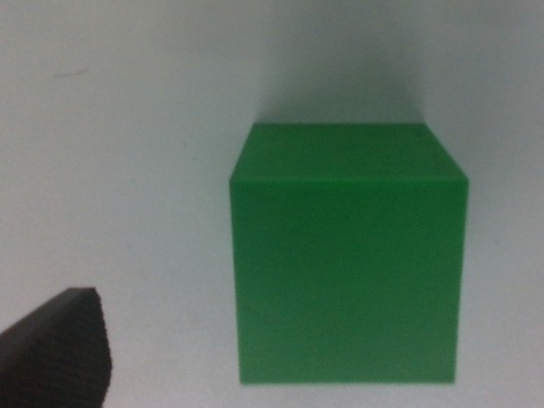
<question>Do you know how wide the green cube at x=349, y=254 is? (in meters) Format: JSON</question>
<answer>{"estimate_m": 0.051}</answer>
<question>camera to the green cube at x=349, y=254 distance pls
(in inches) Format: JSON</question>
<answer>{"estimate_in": 5.2}</answer>
